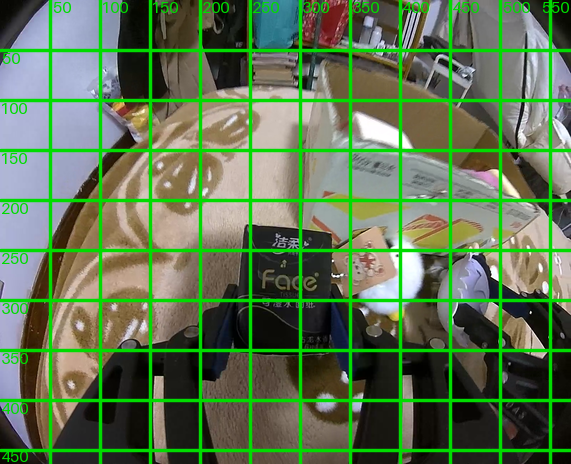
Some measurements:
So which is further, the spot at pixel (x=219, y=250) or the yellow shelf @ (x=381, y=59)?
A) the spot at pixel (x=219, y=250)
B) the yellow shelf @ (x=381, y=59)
B)
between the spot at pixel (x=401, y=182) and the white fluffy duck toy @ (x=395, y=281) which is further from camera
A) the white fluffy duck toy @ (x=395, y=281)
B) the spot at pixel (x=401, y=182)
A)
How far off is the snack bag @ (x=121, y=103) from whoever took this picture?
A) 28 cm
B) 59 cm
B)
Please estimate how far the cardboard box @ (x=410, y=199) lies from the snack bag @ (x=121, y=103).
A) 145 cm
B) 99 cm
B)
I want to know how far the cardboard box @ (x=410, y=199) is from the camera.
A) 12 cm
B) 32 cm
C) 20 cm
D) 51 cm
A)
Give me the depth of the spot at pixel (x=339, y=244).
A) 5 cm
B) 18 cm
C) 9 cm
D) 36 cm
B)
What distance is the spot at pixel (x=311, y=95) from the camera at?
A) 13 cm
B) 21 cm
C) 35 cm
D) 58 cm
C)
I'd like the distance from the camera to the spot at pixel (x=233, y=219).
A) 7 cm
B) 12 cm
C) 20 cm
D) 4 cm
C)
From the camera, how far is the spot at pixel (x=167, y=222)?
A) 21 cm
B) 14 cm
A)
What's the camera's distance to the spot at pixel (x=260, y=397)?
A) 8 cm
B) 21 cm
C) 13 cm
C)
